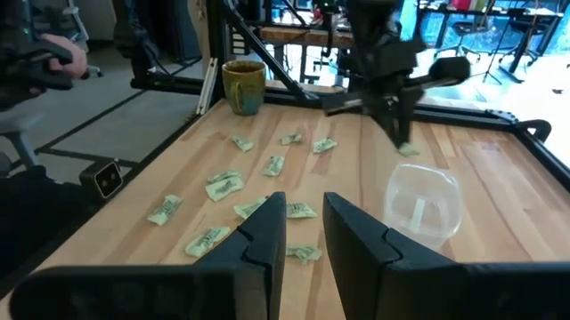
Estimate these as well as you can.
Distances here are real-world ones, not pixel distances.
Q: distance between the spot at x=39, y=142 and the spot at x=200, y=116? 2.15 m
By how much does the camera's distance to the spot at x=101, y=108 exceed its distance to the spot at x=54, y=145? 0.52 m
Check whether the distance from the camera to the spot at x=39, y=142 exceeds 0.9 m. (yes/no) Yes
